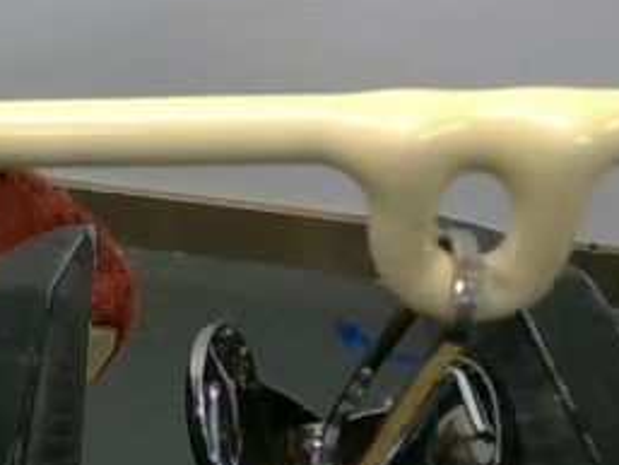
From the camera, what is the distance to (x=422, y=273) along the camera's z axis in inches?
2.96

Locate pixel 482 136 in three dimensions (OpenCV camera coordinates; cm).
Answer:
(1.2, -0.7, 7.0)

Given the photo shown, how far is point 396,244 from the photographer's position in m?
0.074

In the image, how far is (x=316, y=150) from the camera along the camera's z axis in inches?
2.74

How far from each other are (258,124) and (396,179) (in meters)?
0.011

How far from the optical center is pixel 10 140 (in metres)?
0.070

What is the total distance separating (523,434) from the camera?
77 millimetres

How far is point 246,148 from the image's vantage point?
0.227ft

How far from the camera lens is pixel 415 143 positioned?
0.227 ft

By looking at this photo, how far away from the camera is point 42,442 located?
2.65 inches

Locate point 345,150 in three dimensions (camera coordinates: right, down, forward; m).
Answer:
(0.002, -0.006, 0.069)

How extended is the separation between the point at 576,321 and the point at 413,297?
13 mm

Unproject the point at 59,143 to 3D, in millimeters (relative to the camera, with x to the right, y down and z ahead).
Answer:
(-19, -7, 70)

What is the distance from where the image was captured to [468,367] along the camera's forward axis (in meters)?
0.093
